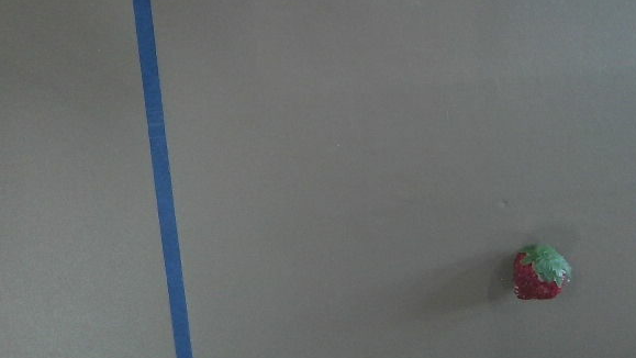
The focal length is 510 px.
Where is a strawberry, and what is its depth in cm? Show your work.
Pixel: (540, 269)
Edges: (514, 272), (570, 272)
Size in pixels = 570 - 514 = 56 px
True size ~ 3.2 cm
Distance from the camera = focal length * true size / size in pixels = 510 * 3.2 / 56 = 29.1 cm
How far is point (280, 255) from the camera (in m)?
0.312
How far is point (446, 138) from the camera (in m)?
0.310
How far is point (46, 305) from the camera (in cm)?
30.6
